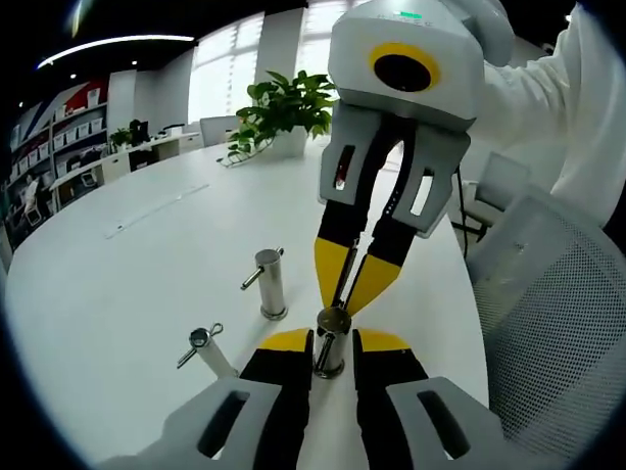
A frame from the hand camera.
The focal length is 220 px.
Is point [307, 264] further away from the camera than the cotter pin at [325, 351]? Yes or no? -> Yes.
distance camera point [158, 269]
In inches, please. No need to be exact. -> 9 in.
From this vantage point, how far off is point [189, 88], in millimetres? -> 2909 mm.
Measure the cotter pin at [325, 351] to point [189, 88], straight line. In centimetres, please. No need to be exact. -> 466 cm.
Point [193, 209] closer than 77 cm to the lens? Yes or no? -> Yes.
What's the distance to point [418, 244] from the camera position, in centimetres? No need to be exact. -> 31 cm.
